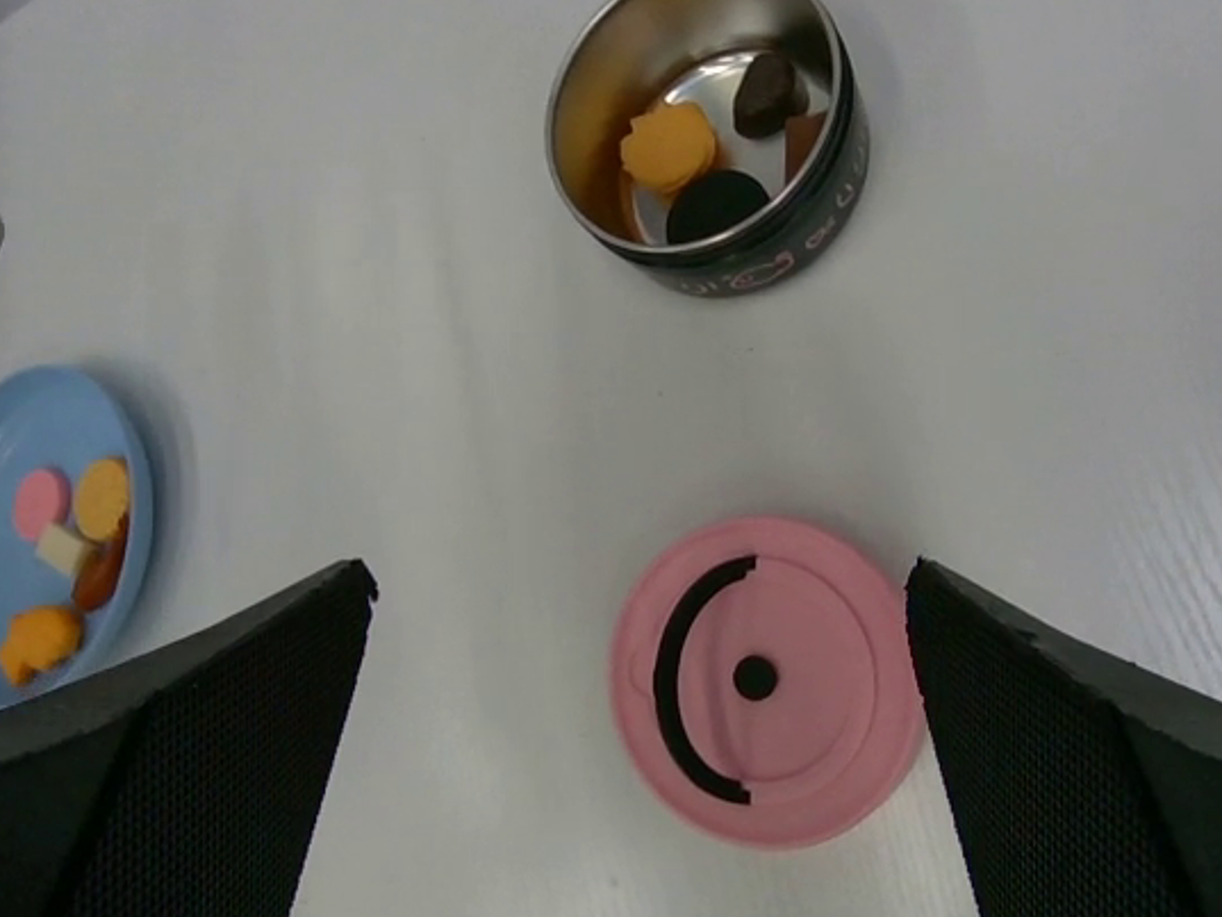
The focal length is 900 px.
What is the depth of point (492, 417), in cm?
41.9
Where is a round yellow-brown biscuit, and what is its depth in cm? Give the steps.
Location: (98, 504)
Opposite edges: (101, 460), (101, 540)
Size in the image = 540 - 460 = 80 px
Actual size ≈ 4.6 cm
Depth = focal length * actual size / size in the image = 900 * 4.6 / 80 = 51.8 cm
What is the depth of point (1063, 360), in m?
0.321
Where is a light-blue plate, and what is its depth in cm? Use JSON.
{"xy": [48, 417], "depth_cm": 54.6}
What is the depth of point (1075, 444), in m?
0.315
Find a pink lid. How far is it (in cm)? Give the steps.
Location: (768, 708)
Opposite edges: (735, 522), (791, 847)
Size in the image = sqrt((791 - 735)^2 + (847 - 522)^2) = 330 px
Actual size ≈ 12.0 cm
Depth = focal length * actual size / size in the image = 900 * 12.0 / 330 = 32.7 cm
